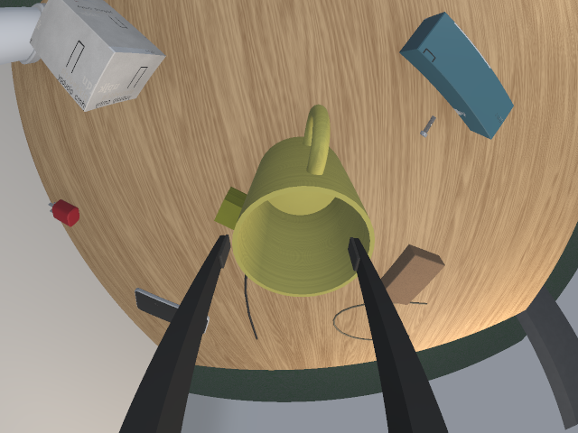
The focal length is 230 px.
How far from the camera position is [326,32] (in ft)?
0.516

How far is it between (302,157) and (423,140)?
0.143 m

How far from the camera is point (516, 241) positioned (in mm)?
275

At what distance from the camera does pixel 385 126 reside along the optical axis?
7.93 inches

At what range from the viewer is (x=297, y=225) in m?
0.236

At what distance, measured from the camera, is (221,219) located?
22.8cm

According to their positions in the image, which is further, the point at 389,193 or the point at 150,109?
the point at 389,193

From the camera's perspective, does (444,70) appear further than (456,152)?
No

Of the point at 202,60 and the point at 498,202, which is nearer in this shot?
the point at 202,60

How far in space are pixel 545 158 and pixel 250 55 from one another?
428 millimetres

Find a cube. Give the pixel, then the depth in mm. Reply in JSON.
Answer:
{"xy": [230, 208], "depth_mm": 221}

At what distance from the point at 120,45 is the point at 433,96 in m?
0.276

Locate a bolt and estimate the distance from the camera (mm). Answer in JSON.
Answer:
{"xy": [427, 126], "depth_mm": 192}

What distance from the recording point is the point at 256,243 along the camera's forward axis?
181 millimetres

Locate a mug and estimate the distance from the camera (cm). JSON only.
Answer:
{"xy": [301, 223], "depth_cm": 23.9}

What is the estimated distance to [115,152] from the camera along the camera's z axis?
21.6 centimetres

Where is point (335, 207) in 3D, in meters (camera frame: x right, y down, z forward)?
(0.046, -0.008, 0.227)

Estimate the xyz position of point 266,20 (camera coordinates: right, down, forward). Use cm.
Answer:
(-1.9, -16.9, 15.2)

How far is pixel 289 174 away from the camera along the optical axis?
132 millimetres

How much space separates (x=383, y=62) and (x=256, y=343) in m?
0.492

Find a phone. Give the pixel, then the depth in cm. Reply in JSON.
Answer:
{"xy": [158, 306], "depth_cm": 35.7}

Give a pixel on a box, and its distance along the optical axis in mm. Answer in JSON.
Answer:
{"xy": [459, 73], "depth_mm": 134}
